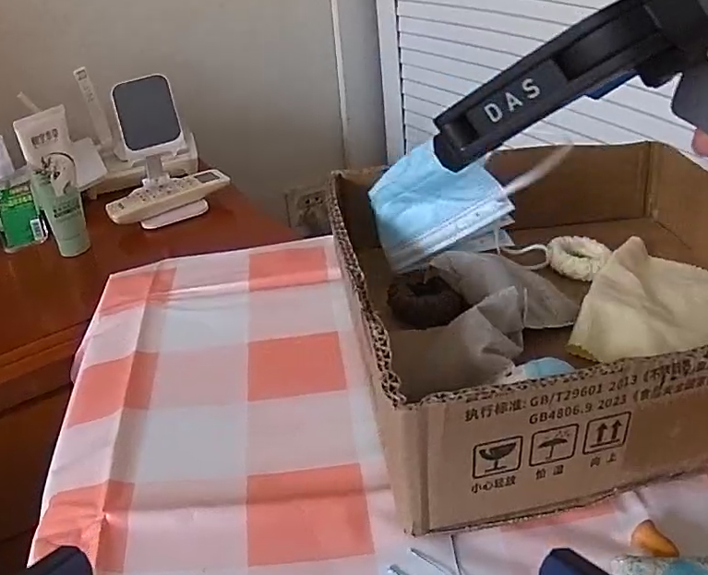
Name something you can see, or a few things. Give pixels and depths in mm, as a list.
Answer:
- cardboard box (645, 417): 259 mm
- pink-and-white checked cloth (232, 417): 351 mm
- cream scrunchie (577, 257): 429 mm
- grey cloth (495, 307): 319 mm
- dark scrunchie (420, 297): 388 mm
- yellow cloth (655, 310): 359 mm

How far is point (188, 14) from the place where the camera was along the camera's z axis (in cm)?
88.3

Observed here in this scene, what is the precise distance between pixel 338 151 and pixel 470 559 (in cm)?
90.6

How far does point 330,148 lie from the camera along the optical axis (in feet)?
3.593

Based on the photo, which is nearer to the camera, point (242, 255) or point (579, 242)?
point (579, 242)

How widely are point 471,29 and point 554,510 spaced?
0.708 meters

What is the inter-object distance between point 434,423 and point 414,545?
69 millimetres

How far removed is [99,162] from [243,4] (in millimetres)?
323

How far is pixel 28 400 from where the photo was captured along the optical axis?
0.541 m

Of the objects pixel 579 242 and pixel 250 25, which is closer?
pixel 579 242

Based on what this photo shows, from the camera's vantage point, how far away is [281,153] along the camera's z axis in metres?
1.054

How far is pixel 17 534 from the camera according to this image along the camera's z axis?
585mm

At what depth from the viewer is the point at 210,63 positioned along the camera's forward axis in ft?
3.054

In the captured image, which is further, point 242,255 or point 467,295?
point 242,255

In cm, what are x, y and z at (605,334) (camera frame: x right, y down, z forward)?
(13.0, 2.2, 34.2)

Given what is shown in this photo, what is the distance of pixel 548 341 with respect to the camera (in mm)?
353

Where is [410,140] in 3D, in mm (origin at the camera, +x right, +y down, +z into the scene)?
(87, -228, 1052)

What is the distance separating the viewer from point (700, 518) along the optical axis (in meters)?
0.269
